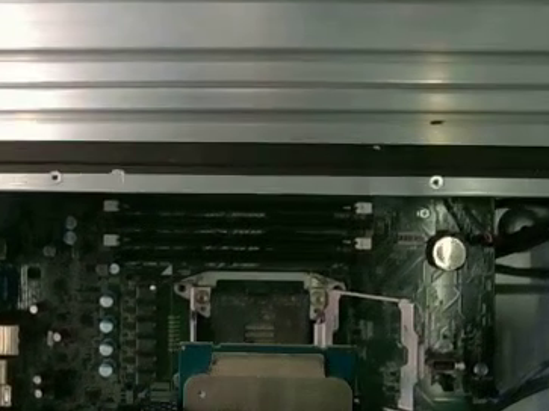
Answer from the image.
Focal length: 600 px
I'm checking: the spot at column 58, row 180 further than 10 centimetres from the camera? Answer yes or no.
Yes
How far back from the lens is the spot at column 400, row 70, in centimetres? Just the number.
39.6
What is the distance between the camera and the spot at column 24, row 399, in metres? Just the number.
0.349
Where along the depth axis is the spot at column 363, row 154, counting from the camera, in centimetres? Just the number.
21.9
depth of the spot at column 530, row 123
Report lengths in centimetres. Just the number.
40.2
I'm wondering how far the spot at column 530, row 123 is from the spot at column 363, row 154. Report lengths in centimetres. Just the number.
23.0
